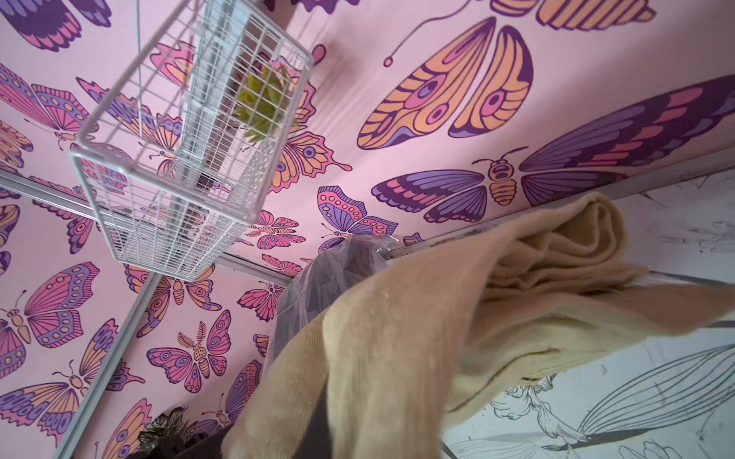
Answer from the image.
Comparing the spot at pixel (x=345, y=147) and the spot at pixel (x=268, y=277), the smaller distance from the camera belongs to the spot at pixel (x=345, y=147).
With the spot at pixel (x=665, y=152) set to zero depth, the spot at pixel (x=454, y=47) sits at -4 cm.
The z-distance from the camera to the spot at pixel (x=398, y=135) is 32 cm.
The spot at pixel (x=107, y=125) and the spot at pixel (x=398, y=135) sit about 46 cm from each other.
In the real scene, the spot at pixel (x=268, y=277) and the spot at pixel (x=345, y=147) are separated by 69 cm, point to point.
